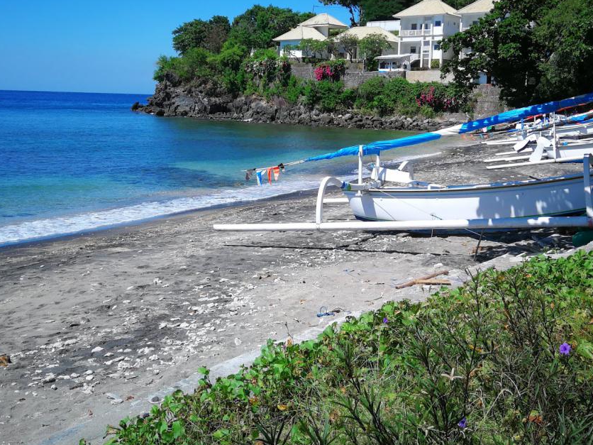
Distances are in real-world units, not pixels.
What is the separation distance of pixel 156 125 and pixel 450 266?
62.9m

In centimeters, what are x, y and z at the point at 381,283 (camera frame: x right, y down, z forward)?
(140, 100, 960)

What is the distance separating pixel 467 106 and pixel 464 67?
6.92m

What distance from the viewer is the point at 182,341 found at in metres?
7.83

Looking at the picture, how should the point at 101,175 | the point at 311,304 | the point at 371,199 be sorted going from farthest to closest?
the point at 101,175 → the point at 371,199 → the point at 311,304

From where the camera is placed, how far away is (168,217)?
63.3 ft

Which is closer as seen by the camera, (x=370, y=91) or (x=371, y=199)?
(x=371, y=199)

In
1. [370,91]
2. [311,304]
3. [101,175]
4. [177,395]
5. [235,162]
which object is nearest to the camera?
[177,395]

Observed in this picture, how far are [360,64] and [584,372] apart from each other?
70954 millimetres

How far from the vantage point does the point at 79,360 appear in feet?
24.6

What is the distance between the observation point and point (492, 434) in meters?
3.10

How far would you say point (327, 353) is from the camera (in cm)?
494

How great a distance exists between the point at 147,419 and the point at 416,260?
23.9 feet

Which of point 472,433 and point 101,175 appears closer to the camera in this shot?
point 472,433

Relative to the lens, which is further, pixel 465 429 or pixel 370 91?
pixel 370 91

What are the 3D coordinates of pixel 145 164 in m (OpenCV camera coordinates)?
(-8.80, -3.41, 34.28)

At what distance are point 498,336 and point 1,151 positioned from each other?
140 feet

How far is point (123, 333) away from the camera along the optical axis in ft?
27.3

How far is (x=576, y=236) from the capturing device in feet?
33.2

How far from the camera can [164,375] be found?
22.4ft

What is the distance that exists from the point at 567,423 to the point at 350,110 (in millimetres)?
65675

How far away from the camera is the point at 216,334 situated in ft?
26.1

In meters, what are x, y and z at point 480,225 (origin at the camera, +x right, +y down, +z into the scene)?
(3.27, 0.05, 10.34)
